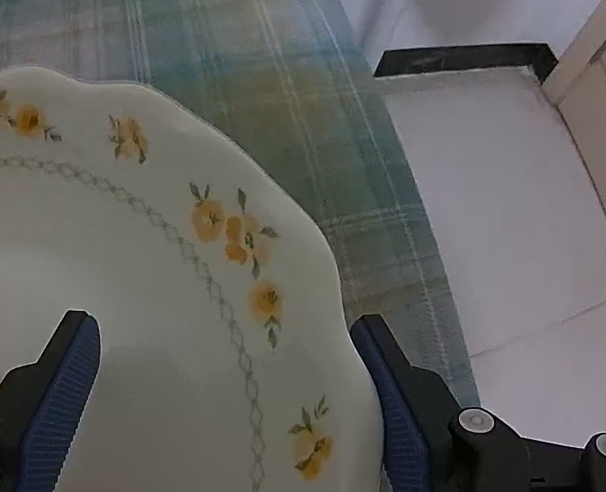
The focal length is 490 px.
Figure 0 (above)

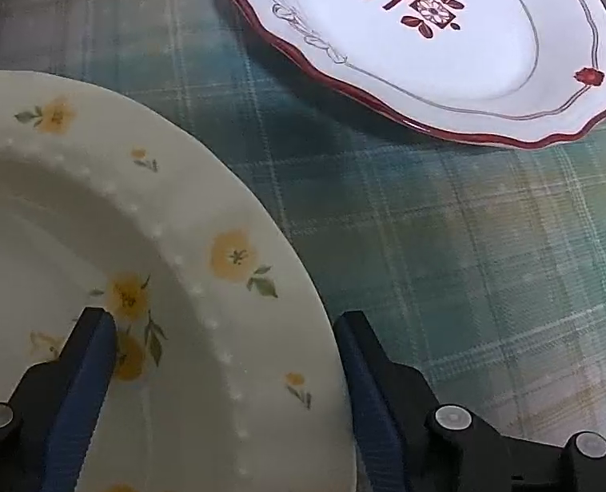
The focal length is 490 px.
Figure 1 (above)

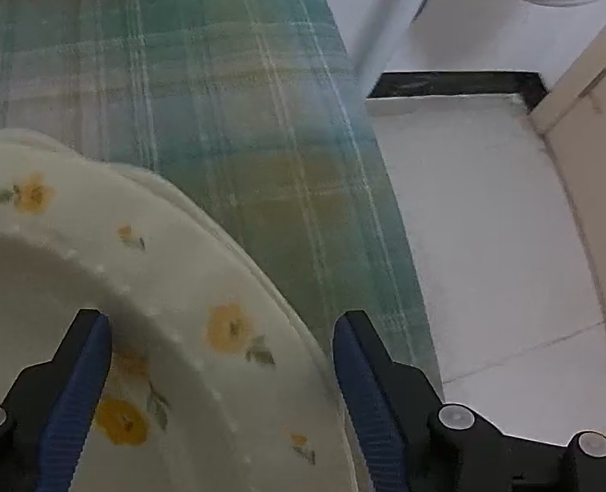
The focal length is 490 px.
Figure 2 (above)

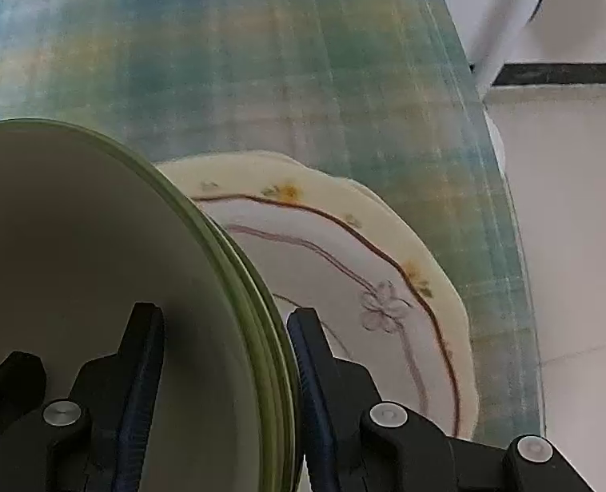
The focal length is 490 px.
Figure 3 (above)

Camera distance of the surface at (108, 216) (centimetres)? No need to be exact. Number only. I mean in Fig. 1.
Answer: 11
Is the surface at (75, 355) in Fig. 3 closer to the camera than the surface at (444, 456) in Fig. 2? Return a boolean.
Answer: false
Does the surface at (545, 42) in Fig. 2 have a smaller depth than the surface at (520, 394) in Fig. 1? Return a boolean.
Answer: false
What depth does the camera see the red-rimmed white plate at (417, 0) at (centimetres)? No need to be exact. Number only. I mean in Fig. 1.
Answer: 19
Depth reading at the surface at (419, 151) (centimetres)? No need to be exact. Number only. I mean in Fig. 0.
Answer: 103
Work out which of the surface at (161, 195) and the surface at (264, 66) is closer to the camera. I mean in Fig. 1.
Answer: surface at (161, 195)
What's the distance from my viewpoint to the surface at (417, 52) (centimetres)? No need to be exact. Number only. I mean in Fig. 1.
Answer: 18
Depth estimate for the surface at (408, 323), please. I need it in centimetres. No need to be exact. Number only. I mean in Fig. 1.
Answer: 15
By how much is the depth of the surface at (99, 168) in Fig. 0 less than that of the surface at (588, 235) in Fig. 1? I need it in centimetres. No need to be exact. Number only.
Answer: 4
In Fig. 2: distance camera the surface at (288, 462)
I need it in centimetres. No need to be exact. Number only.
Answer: 10
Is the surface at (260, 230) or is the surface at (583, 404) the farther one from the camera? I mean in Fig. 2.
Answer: surface at (583, 404)
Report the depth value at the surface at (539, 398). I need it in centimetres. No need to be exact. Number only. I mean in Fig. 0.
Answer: 91
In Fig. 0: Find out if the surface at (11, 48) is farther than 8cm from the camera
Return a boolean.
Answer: true
